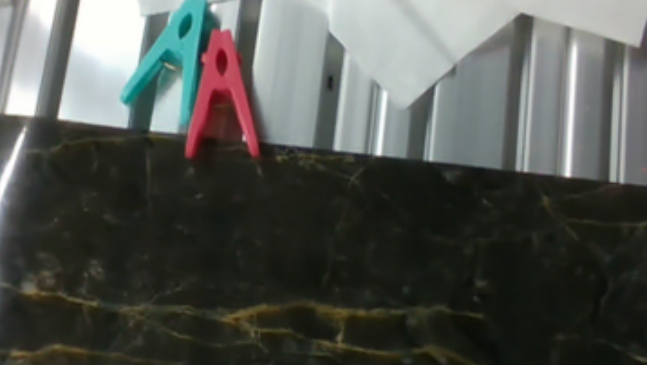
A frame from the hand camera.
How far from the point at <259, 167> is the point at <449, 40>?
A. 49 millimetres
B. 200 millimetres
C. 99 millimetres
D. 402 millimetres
C. 99 millimetres
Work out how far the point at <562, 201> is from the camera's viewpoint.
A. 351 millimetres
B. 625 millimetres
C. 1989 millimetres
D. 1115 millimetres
A. 351 millimetres
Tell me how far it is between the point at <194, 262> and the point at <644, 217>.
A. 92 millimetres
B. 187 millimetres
B. 187 millimetres
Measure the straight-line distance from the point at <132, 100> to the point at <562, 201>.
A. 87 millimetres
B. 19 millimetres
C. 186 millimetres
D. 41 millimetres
C. 186 millimetres
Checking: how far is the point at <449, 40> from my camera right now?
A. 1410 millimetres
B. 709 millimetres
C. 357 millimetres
C. 357 millimetres
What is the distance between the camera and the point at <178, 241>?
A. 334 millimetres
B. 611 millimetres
A. 334 millimetres
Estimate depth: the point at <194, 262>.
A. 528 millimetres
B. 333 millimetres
B. 333 millimetres
